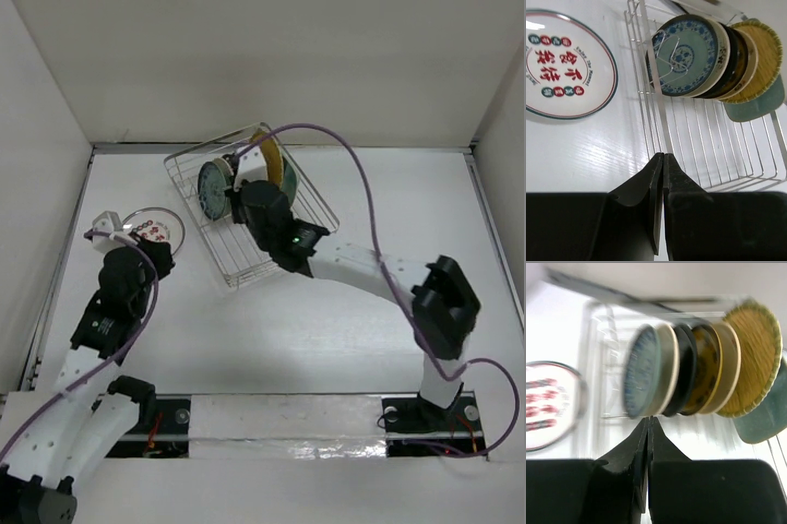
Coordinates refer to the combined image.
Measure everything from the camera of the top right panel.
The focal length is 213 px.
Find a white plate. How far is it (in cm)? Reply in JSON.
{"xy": [556, 65], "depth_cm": 32.2}
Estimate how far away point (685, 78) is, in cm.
38.0
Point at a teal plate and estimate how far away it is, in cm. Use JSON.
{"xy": [684, 54], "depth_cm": 38.8}
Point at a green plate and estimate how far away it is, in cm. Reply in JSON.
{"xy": [757, 100], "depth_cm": 45.4}
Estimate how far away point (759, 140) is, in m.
0.60
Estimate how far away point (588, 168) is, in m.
0.32
